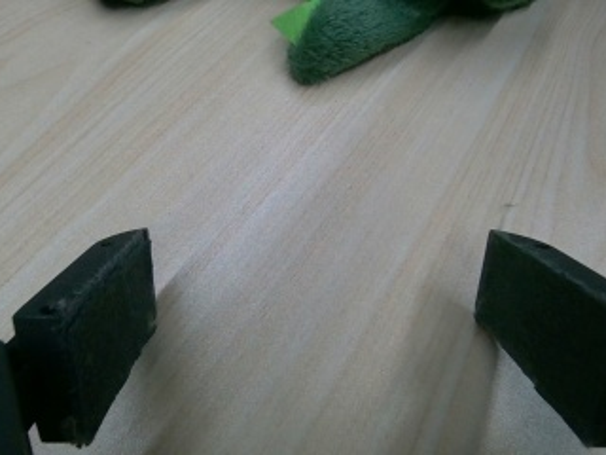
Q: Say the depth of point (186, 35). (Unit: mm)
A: 150
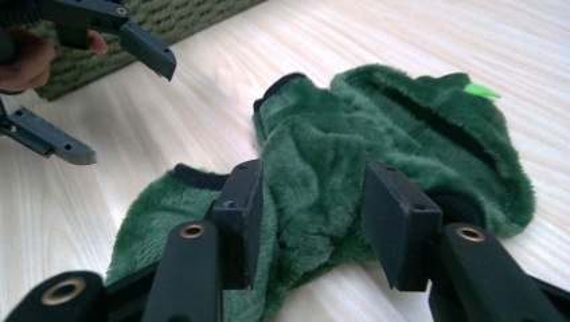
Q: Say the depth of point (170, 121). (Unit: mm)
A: 260
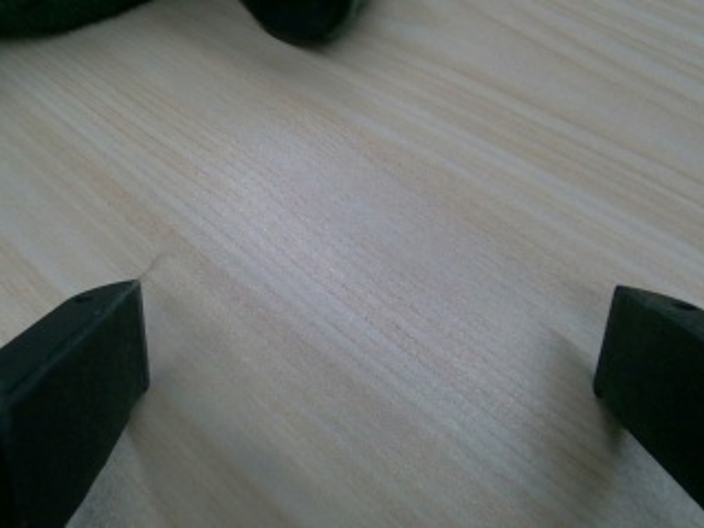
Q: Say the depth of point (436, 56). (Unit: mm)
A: 145
